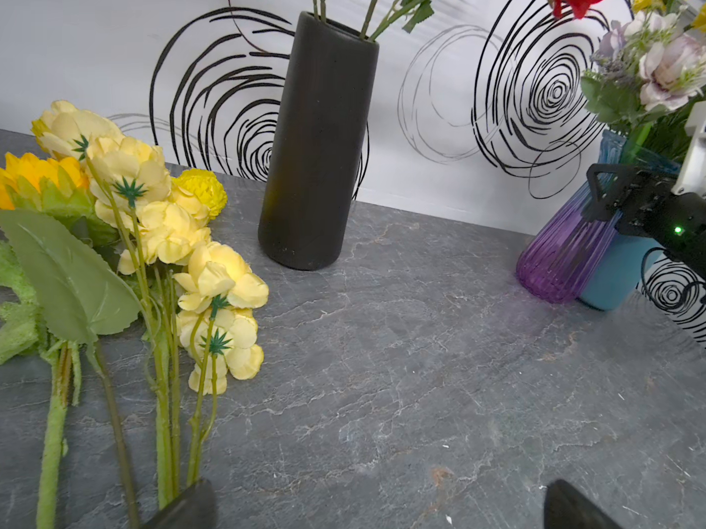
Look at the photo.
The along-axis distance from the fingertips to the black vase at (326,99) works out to 269 mm.
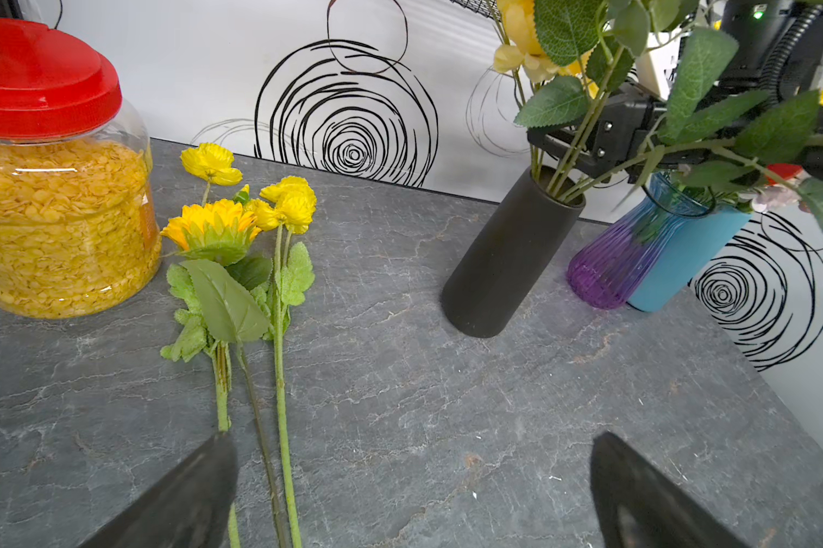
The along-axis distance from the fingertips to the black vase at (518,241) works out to 277 mm.
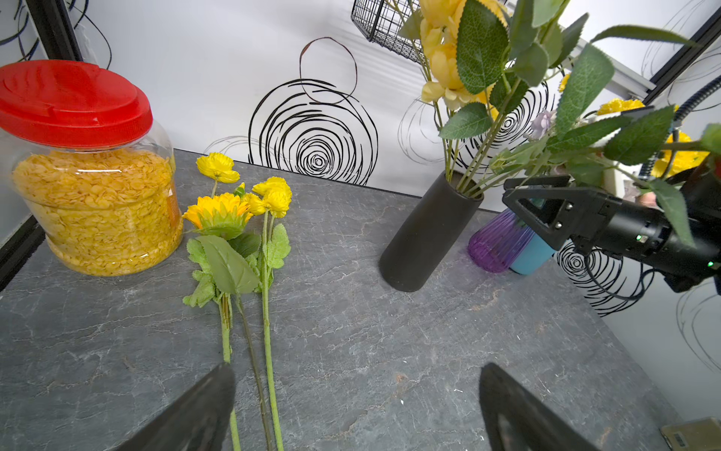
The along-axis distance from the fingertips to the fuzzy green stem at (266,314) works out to 202 mm.
